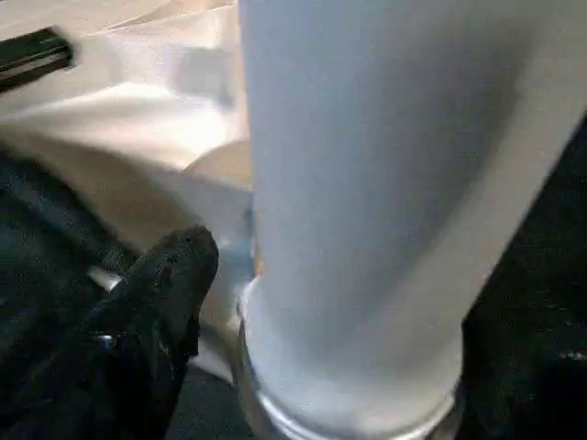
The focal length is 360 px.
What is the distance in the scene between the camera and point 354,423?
0.084 meters

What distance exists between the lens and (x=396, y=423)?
0.083 m

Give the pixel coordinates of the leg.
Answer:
[367,182]
